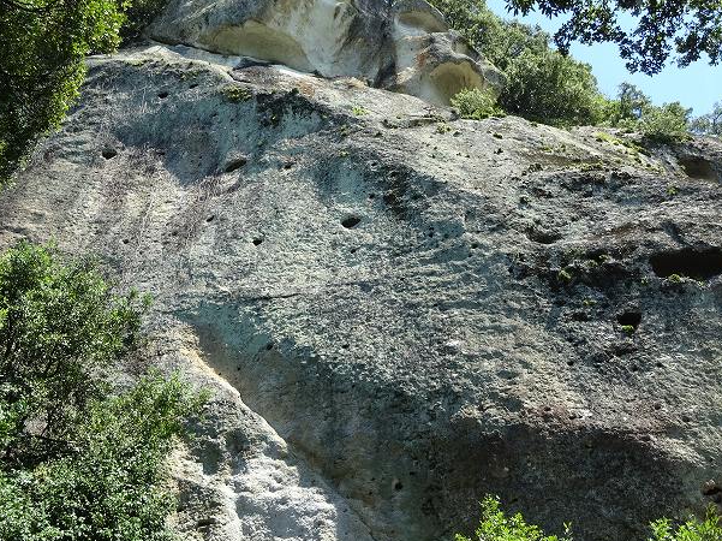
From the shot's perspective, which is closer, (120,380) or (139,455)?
(139,455)

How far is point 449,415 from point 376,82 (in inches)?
597

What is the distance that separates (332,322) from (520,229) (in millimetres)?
3824

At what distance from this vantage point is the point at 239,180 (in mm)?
16940

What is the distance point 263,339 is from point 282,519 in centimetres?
336

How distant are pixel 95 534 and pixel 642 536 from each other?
684 centimetres

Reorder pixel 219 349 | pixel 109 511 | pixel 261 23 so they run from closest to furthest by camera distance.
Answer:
pixel 109 511
pixel 219 349
pixel 261 23

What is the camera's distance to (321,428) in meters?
11.9

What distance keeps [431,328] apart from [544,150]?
6.16 meters

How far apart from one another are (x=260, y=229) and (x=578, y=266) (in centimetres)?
640

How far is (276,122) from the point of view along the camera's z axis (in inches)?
706

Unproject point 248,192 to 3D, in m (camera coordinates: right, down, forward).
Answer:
(-2.48, -1.70, 16.47)

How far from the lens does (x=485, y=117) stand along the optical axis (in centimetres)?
1847

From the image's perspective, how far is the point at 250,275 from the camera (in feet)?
47.5

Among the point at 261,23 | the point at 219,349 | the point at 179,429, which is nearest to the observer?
the point at 179,429

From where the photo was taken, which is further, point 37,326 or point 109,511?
point 37,326

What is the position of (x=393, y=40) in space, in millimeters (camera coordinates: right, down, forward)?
(1088, -7731, 25042)

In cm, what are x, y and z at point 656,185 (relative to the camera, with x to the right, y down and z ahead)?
(547, -157, 1394)

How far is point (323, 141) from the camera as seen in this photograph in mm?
17067

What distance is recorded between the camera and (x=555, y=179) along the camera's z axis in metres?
14.7

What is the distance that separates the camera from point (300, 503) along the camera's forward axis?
1109cm

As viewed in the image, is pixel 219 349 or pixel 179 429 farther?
pixel 219 349

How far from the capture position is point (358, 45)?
81.0 ft
